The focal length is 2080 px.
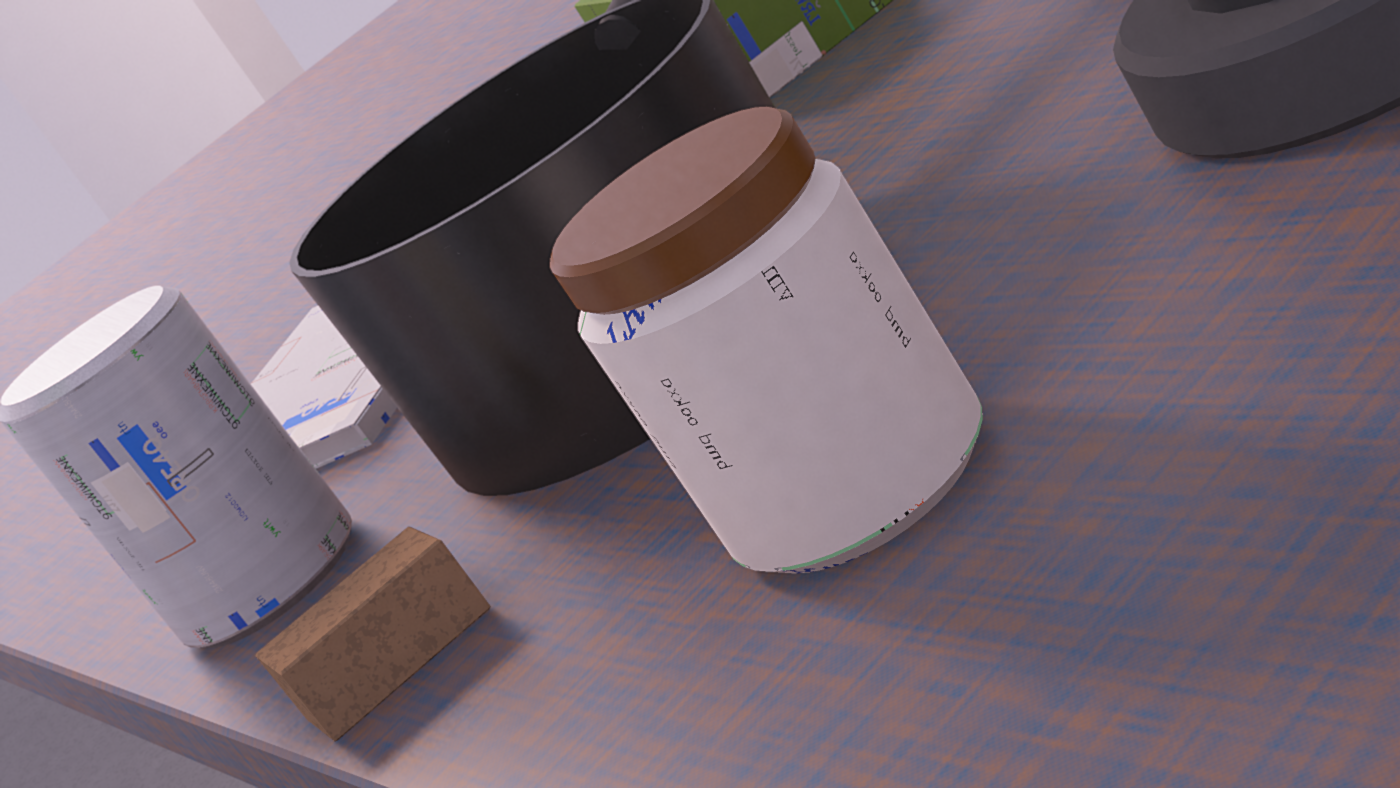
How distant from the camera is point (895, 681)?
465mm

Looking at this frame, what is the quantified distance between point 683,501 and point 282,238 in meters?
0.708

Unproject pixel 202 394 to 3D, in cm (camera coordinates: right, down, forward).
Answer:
(-16.7, 0.0, 69.8)

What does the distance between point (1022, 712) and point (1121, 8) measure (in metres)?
0.399

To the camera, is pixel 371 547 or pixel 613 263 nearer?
pixel 613 263

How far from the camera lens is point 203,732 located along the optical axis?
26.91 inches

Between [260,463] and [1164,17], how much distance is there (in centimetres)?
33.1

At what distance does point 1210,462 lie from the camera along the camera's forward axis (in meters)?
0.468

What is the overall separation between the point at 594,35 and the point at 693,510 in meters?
0.241

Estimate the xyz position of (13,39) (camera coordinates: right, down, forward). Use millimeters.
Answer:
(-1075, -555, 3262)

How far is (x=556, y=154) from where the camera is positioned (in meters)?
0.629

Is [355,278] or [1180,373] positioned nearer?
[1180,373]

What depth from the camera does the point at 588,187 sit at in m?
0.635

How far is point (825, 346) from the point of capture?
1.632 ft

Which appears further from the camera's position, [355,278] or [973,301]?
[355,278]

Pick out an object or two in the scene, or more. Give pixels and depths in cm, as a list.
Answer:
- can [178,468]: 69.3 cm
- pot [485,269]: 64.0 cm

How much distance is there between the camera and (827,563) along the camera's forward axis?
52.2cm

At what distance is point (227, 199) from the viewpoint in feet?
4.884
